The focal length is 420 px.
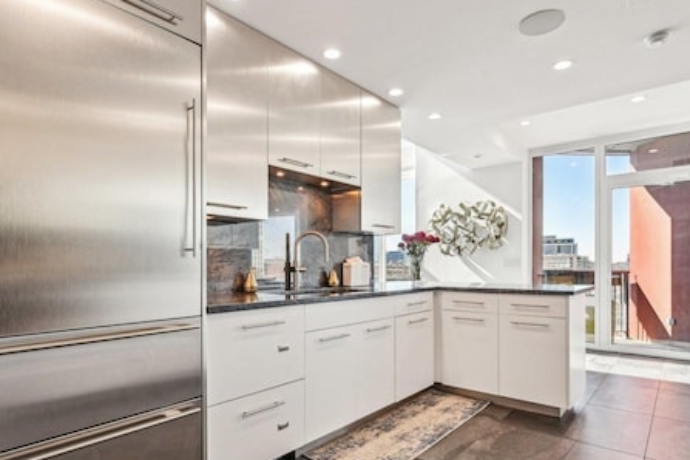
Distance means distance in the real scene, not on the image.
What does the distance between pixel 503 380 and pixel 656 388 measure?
1584 millimetres

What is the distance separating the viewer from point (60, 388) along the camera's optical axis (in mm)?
1308

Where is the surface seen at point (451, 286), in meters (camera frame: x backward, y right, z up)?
(-3.31, 0.85, -0.46)

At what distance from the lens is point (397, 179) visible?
366cm

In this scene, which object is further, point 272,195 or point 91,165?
point 272,195

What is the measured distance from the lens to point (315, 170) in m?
2.87

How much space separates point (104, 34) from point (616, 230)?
17.8 feet

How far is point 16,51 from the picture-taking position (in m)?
1.31

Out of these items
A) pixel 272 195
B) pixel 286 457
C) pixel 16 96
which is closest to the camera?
pixel 16 96

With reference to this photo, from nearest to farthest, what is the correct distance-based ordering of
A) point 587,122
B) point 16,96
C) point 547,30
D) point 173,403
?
point 16,96, point 173,403, point 547,30, point 587,122

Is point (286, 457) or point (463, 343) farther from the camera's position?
point (463, 343)

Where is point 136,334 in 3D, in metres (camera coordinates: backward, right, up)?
(-1.50, -0.78, -0.39)

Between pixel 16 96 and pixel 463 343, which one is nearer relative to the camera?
pixel 16 96

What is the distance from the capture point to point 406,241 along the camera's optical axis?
390 centimetres

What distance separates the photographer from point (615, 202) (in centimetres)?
509

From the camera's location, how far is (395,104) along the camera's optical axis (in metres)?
3.68

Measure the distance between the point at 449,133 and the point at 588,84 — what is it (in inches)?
58.6

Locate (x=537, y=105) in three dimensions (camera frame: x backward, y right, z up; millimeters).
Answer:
(-3727, 1654, 1050)

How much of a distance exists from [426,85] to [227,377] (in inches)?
101

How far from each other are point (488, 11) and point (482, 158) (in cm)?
349

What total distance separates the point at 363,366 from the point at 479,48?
2132 mm

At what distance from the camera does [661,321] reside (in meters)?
4.70

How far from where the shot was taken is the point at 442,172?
656 cm
